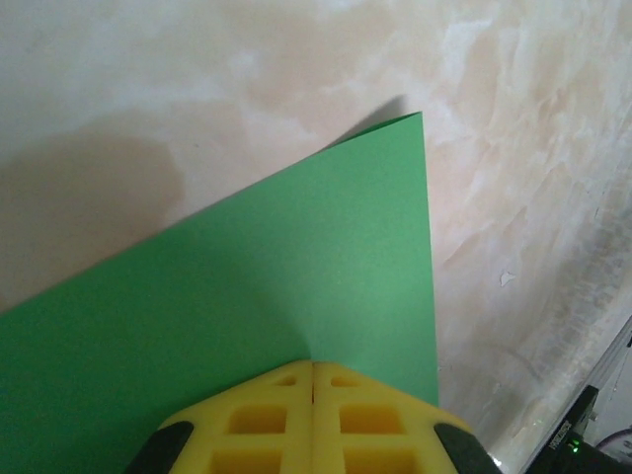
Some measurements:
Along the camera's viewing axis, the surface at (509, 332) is 186 mm out.
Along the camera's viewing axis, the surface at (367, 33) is 75 mm out.
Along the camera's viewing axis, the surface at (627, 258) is 345 mm out.
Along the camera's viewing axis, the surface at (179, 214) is 61 mm out.
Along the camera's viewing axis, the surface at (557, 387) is 311 mm out.
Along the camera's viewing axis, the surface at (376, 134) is 84 mm out.
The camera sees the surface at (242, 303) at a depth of 75 mm.
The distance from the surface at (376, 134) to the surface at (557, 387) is 326 mm.
